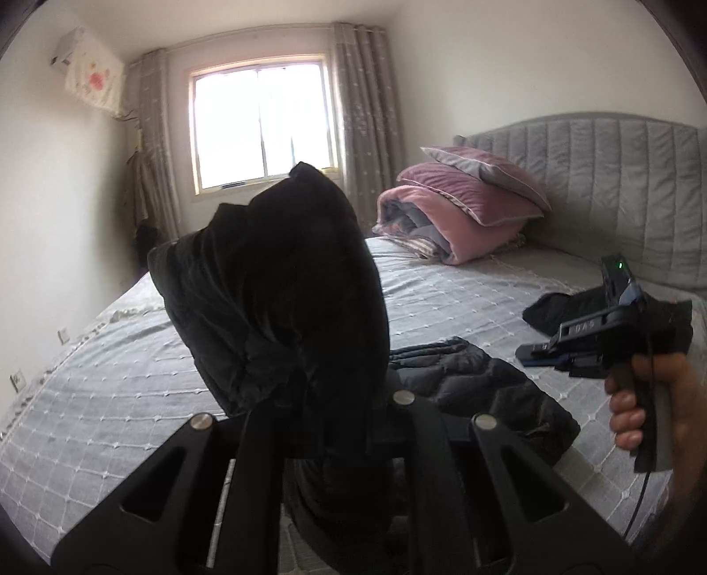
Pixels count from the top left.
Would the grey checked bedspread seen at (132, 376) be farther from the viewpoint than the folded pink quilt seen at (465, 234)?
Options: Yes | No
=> No
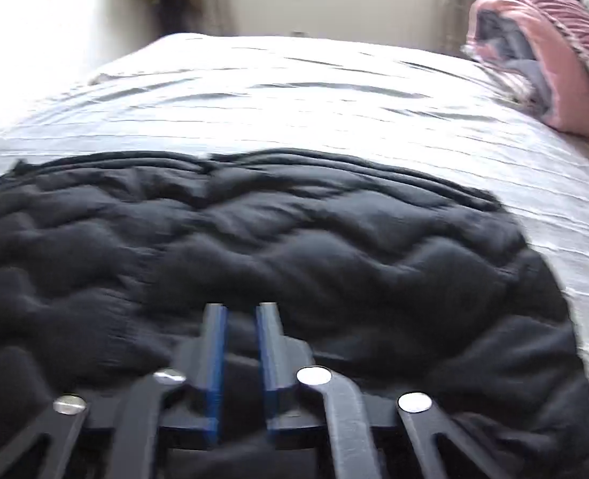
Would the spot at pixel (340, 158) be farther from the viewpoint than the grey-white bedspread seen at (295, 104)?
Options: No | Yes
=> No
